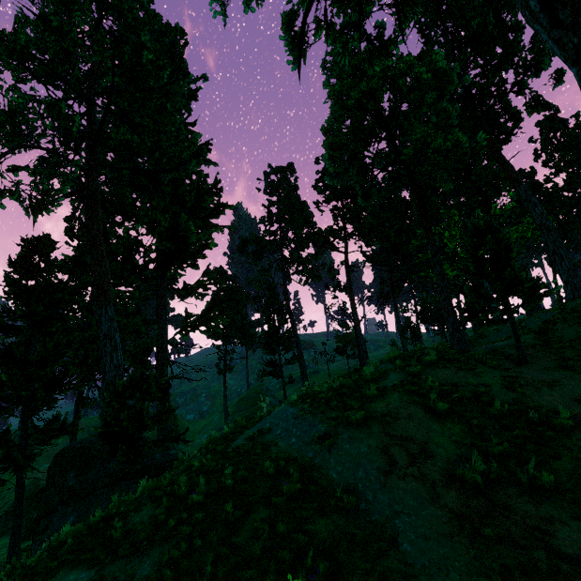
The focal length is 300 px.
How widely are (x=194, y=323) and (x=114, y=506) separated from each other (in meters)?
32.4

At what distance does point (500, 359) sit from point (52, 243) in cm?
3316

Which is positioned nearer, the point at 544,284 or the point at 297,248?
the point at 544,284

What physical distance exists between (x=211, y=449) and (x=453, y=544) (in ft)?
27.6

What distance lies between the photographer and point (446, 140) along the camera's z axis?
15.1 meters

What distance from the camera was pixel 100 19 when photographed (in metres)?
33.8

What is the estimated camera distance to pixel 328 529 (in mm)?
4970

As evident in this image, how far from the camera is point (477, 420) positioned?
7.19 metres

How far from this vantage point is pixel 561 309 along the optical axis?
725 inches

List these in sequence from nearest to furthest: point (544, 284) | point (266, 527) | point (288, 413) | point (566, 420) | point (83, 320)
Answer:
1. point (266, 527)
2. point (566, 420)
3. point (288, 413)
4. point (544, 284)
5. point (83, 320)

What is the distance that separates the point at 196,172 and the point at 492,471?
42.7 metres

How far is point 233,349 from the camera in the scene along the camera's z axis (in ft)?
138

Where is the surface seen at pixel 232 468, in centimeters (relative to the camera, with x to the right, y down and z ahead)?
(-146, 444, 743)

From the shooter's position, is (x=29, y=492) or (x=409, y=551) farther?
(x=29, y=492)

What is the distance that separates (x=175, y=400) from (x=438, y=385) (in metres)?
78.9

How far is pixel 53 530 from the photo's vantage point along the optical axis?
46.8 feet

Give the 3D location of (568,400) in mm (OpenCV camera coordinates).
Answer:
(7637, 3024, 8261)

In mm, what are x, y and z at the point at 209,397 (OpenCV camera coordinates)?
(-19441, 25690, 71807)

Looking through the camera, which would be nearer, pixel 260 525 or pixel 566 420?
pixel 260 525

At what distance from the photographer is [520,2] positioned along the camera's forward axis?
9.54 feet

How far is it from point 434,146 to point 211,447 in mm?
16451

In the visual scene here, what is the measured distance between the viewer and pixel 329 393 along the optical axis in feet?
30.0

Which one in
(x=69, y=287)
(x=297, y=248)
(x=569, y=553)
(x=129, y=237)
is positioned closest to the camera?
(x=569, y=553)
